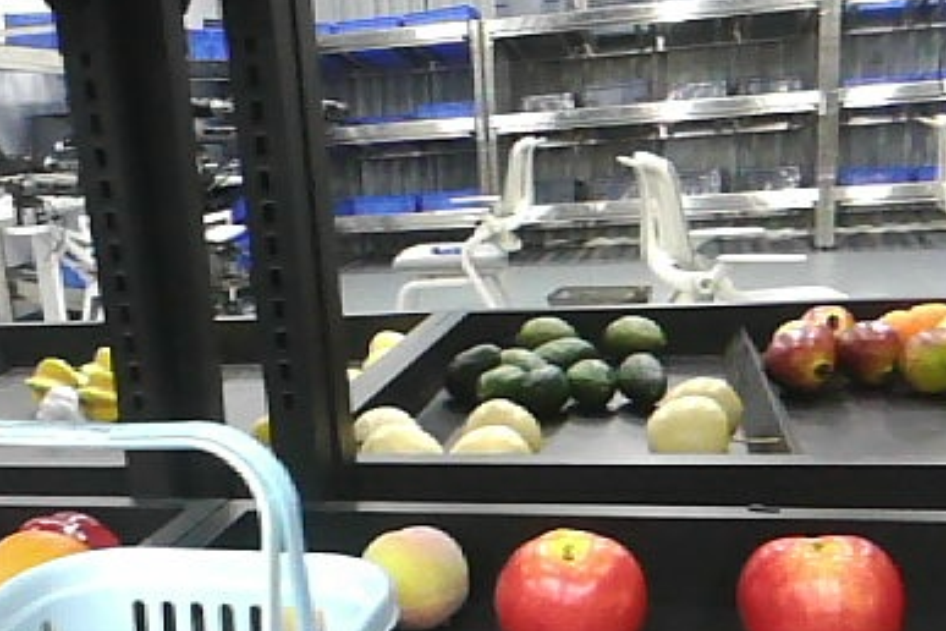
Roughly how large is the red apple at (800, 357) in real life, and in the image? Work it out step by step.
Physical size ≈ 7.7 cm
Endpoints: (763, 357), (834, 357)
Size in pixels = 834 − 763 = 71 px
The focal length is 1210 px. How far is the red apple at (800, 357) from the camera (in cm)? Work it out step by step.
Depth = focal length × physical size / size in pixels = 1210 × 7.7 / 71 = 131.2 cm
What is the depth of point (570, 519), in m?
0.883
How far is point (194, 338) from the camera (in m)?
1.006
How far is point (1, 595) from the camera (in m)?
0.586
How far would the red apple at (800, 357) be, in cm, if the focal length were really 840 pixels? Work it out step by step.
Depth = focal length × physical size / size in pixels = 840 × 7.7 / 71 = 91.1 cm
